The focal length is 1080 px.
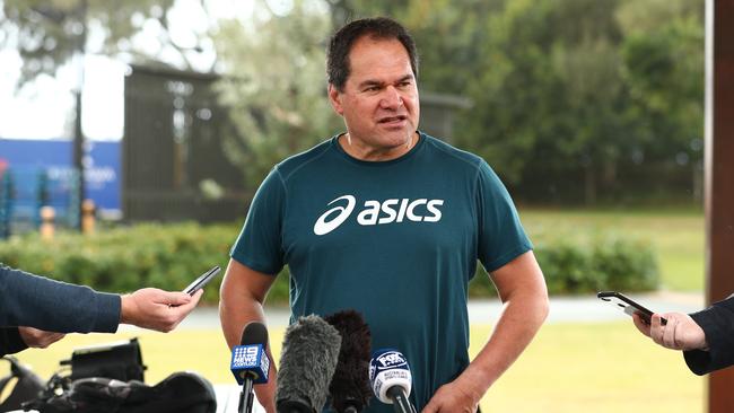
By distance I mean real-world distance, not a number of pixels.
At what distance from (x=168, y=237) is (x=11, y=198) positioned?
5.47 meters

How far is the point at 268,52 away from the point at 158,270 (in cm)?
474

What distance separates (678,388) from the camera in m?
6.84

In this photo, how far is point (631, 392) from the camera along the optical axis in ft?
22.0

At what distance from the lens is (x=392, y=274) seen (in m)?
2.14

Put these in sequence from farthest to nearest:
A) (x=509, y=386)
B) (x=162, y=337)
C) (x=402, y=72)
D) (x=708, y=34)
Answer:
(x=162, y=337) → (x=509, y=386) → (x=708, y=34) → (x=402, y=72)

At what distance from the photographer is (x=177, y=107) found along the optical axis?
47.5 ft

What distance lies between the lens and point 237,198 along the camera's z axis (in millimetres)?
16094

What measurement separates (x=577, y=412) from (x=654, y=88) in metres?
17.6

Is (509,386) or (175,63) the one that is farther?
(175,63)

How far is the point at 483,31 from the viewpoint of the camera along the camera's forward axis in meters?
23.4

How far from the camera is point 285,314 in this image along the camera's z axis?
946cm

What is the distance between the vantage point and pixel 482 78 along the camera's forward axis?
23453 millimetres

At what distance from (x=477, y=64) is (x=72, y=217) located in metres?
10.1

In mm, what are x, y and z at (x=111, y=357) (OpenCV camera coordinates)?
(-786, 463, 3309)

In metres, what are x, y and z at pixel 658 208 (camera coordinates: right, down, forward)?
(7.91, 0.05, 29.20)

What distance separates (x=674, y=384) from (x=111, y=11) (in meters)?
18.7

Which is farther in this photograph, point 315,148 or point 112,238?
point 112,238

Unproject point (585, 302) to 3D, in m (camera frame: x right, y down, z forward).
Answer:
(2.15, 0.95, 10.62)

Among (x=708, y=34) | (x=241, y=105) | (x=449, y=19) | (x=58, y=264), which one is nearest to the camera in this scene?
(x=708, y=34)

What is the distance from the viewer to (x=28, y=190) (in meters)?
16.5

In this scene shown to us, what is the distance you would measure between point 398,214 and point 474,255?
0.19 m

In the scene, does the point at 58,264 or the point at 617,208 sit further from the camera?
the point at 617,208
